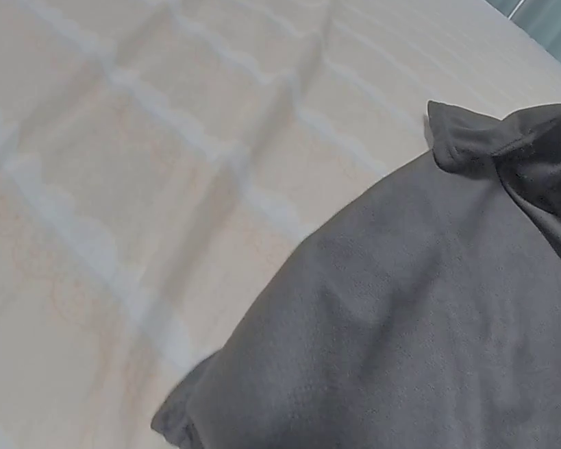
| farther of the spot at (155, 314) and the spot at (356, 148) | The spot at (356, 148) |
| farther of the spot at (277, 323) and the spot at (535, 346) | The spot at (535, 346) |
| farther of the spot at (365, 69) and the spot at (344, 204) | The spot at (365, 69) |
